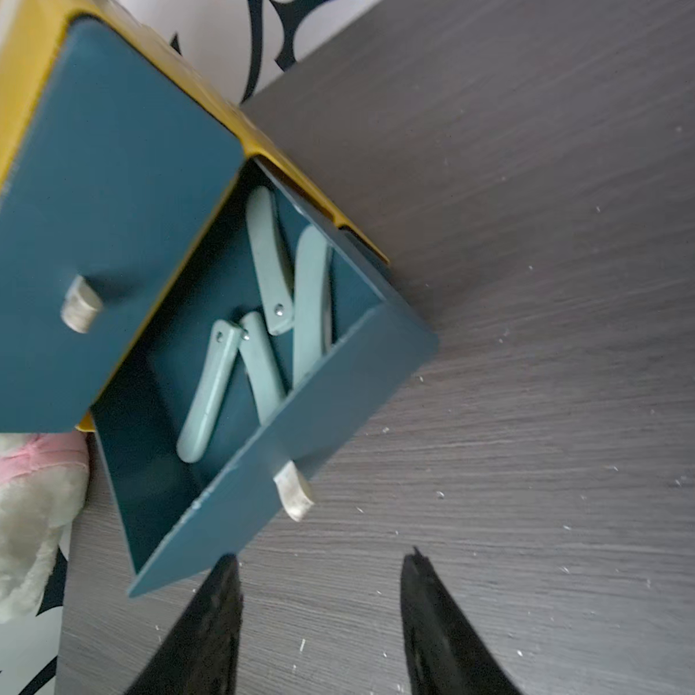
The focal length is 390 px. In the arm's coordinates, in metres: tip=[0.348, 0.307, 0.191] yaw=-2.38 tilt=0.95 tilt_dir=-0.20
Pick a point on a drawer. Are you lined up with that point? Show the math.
Drawer: at (193, 510)
Going straight down, the gripper lands at: (519, 512)
Offset right in the image ≈ -0.092 m
Offset up in the image ≈ 0.006 m
Image right, in the arm's axes = (cos(yaw), sin(yaw)) = (cos(-2.38), sin(-2.38)) = (-0.724, -0.690)
Image up, in the arm's axes = (-sin(yaw), cos(yaw)) = (0.690, -0.724)
Move = offset right * image right + offset up * image up = -0.092 * (-0.724, -0.690) + 0.006 * (0.690, -0.724) = (0.071, 0.059) m
Target = tip + move = (0.348, 0.307) + (0.071, 0.059) = (0.419, 0.366) m
Length of the move = sqrt(0.071^2 + 0.059^2) = 0.092 m
Lined up (within 0.02 m)? 0.092 >= 0.02, so no
